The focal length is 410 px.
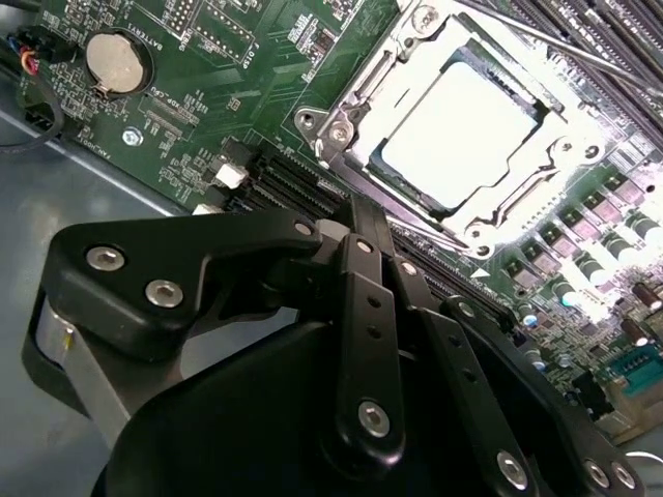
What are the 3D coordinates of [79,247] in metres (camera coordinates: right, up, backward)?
(-0.046, 0.000, -0.074)

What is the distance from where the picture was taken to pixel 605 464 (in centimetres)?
8.3

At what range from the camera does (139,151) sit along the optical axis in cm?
16.6

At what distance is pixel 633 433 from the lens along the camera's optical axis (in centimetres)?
19.8

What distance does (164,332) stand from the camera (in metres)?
0.071

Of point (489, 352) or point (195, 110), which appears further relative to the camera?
point (195, 110)

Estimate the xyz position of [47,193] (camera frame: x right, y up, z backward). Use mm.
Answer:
(-109, 20, -157)

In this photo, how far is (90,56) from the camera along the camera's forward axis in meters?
0.143

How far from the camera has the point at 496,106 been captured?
143 mm

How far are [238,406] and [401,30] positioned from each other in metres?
0.125

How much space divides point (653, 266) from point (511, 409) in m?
0.134

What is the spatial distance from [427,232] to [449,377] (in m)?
0.101

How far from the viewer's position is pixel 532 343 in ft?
0.685

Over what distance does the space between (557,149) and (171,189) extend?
154 mm

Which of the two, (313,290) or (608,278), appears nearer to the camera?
(313,290)

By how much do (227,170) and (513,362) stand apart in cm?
11.1

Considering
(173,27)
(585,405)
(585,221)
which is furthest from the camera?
(585,405)

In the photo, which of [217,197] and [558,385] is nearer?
[217,197]

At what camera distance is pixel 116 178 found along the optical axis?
0.550ft

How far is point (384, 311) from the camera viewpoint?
0.094m

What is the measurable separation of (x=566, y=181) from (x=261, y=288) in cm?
13.1

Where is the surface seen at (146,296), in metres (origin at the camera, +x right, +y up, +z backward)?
(-0.032, -0.009, -0.072)

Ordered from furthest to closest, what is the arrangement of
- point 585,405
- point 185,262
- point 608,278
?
point 585,405 > point 608,278 > point 185,262
